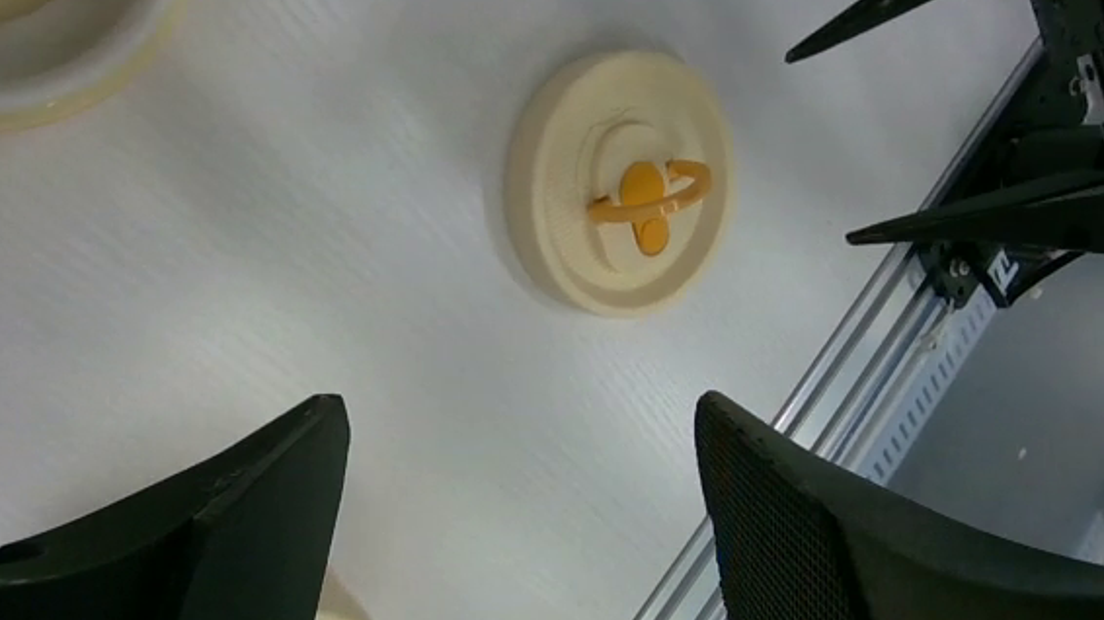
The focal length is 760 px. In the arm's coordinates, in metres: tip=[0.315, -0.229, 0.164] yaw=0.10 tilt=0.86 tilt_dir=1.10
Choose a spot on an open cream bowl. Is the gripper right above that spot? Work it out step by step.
Open cream bowl: at (119, 32)
Going straight down, the gripper lands at: (299, 306)
Gap right in the image ≈ -0.056 m
Gap up in the image ≈ 0.082 m
Image right, in the arm's axes = (cos(yaw), sin(yaw)) = (cos(0.10), sin(0.10)) = (0.995, 0.100)
Image up, in the arm's axes = (-sin(yaw), cos(yaw)) = (-0.100, 0.995)
Move = gap right × image right + gap up × image up = -0.056 × (0.995, 0.100) + 0.082 × (-0.100, 0.995) = (-0.064, 0.076) m
Target = tip + move = (0.315, -0.229) + (-0.064, 0.076) = (0.251, -0.153) m
Length of the move = √((-0.064)² + 0.076²) = 0.099 m
Lined up (within 0.02 m)? 0.099 ≥ 0.02, so no
